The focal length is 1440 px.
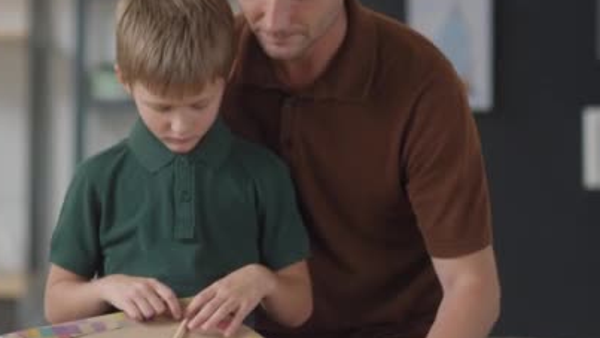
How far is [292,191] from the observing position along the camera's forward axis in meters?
2.01

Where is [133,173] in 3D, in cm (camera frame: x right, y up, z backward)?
(-22, -1, -192)

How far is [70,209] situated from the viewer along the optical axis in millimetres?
1927

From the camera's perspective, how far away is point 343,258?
2.26 m

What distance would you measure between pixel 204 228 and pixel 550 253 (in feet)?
11.2

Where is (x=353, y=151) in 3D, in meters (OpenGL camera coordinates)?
(0.08, 0.03, -2.21)

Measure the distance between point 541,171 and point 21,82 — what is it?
254 cm

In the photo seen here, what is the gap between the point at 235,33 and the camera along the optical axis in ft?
6.88

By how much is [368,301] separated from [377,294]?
2 centimetres

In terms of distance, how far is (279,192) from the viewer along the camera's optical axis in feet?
6.51

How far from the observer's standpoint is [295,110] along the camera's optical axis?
2.20m

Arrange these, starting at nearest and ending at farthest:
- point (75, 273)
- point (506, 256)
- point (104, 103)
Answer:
point (75, 273)
point (506, 256)
point (104, 103)

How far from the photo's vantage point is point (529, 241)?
16.9 feet

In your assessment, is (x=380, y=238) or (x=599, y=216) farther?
(x=599, y=216)

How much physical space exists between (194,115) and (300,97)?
39 centimetres

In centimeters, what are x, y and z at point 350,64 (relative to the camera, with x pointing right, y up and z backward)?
(8, 16, -220)

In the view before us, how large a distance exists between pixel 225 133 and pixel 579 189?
11.1 feet

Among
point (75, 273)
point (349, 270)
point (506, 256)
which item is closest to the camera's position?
point (75, 273)

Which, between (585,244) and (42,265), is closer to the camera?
(585,244)

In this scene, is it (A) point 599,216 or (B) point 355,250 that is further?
(A) point 599,216

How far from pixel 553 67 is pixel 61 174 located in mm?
2428

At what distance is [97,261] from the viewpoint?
1956 millimetres

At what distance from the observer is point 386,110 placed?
2.21 metres
